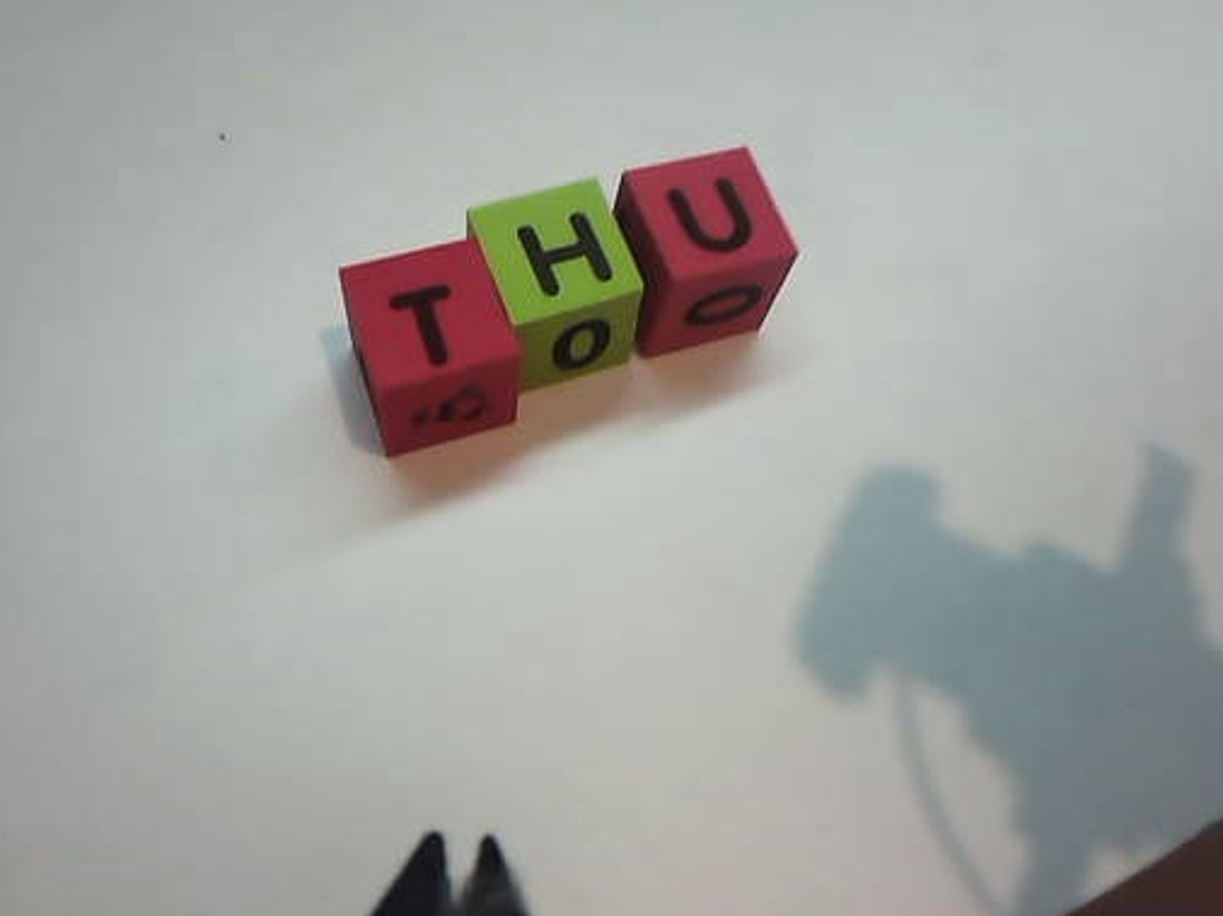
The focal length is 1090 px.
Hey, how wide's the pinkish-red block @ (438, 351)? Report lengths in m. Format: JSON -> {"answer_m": 0.051}
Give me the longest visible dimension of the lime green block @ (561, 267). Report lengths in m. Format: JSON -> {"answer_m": 0.069}
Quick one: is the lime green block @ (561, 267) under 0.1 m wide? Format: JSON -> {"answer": true}
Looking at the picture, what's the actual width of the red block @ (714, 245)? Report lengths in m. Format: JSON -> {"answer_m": 0.055}
